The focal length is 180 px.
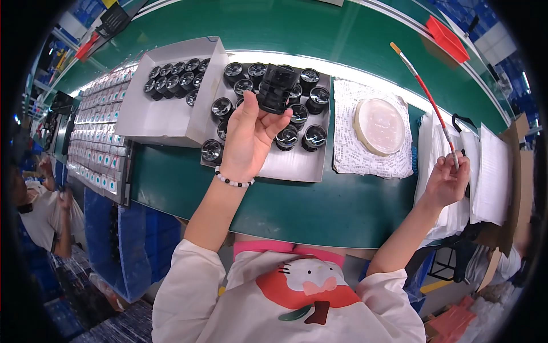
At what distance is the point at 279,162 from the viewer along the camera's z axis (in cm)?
30.6

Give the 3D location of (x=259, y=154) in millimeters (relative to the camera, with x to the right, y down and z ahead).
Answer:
(-27, -25, 218)

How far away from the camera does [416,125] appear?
319 millimetres

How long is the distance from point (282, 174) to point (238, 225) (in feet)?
0.402

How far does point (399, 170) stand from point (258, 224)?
309mm

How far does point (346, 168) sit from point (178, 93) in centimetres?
37.8

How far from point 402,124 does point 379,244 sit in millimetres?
261

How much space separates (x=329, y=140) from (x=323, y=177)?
0.070 metres

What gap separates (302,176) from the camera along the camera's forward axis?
11.99 inches

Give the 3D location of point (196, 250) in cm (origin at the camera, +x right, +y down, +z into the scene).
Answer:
(-13.8, 12.4, 24.4)

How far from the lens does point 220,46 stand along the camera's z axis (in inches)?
9.54

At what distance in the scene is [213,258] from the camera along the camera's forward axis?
0.852 ft

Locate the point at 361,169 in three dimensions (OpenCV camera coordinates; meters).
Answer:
(0.154, -0.009, 0.310)

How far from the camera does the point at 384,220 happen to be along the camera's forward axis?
31.1 centimetres

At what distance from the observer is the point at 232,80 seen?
0.931ft

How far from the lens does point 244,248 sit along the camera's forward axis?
491 millimetres

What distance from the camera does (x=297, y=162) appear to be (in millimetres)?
309

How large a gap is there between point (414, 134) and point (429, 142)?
5.5cm
